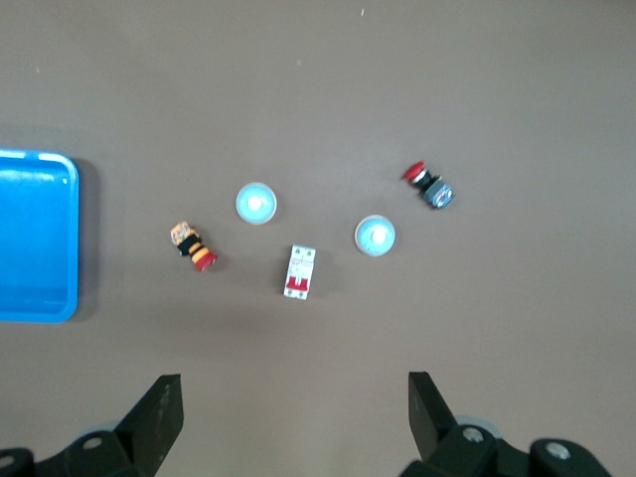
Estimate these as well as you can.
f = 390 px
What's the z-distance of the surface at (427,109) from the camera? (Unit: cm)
approx. 61.7 centimeters
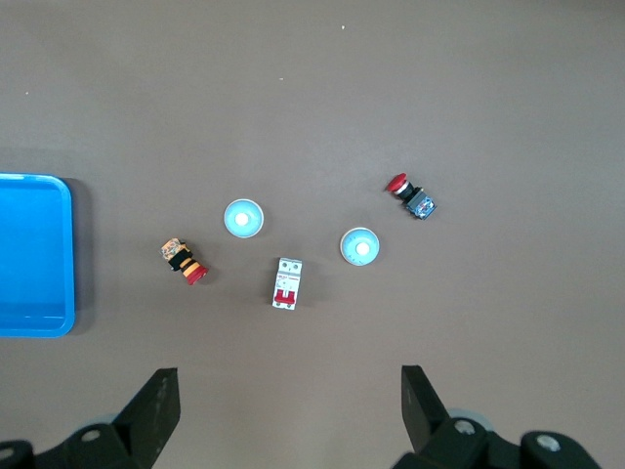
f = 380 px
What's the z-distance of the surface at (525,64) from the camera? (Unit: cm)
approx. 61.4 centimeters
